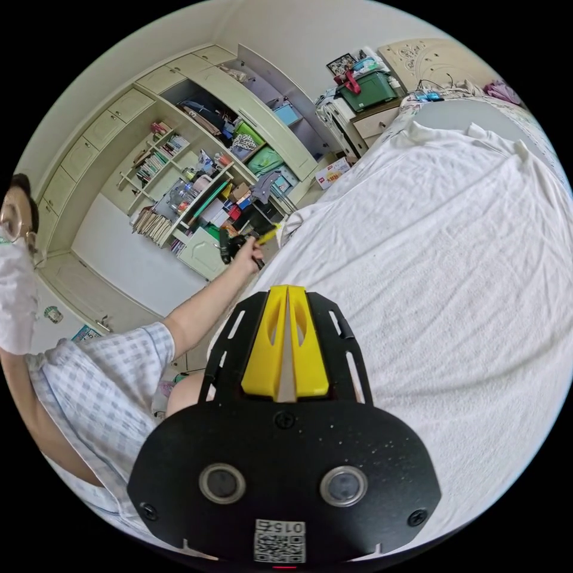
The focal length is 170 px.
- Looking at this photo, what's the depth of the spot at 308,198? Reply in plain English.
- Along the camera's viewing axis, the spot at 308,198 is 192 cm out.
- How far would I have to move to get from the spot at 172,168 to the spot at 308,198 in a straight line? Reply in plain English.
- The spot at 172,168 and the spot at 308,198 are 184 cm apart.
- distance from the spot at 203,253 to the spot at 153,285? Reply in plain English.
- The estimated distance from the spot at 153,285 to the spot at 203,253 is 106 cm.
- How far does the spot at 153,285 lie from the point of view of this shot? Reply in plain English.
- The spot at 153,285 has a depth from the camera of 201 cm.
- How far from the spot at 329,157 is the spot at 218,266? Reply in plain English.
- The distance of the spot at 218,266 from the spot at 329,157 is about 225 cm.
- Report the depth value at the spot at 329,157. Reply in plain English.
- Looking through the camera, the spot at 329,157 is about 202 cm away.
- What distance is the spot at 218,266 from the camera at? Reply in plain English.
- From the viewpoint of this photo, the spot at 218,266 is 192 cm away.
